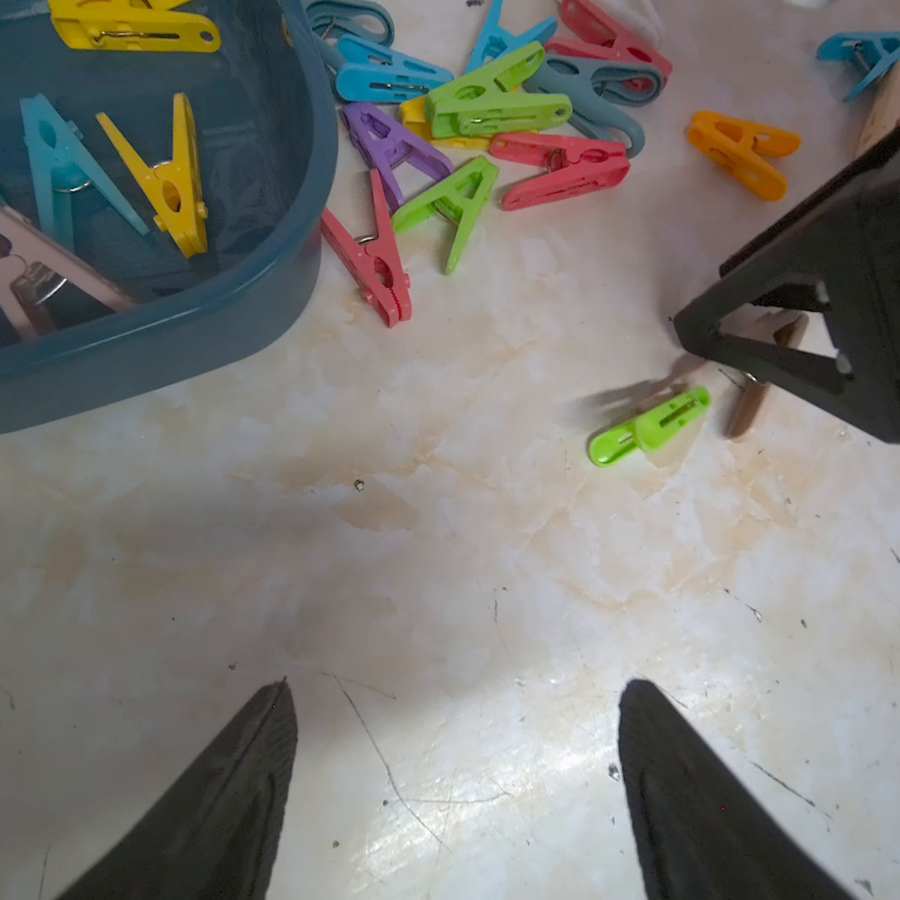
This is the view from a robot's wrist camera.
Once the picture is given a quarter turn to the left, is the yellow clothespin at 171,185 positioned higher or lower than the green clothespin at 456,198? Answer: lower
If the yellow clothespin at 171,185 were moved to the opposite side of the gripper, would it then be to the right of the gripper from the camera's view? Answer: yes
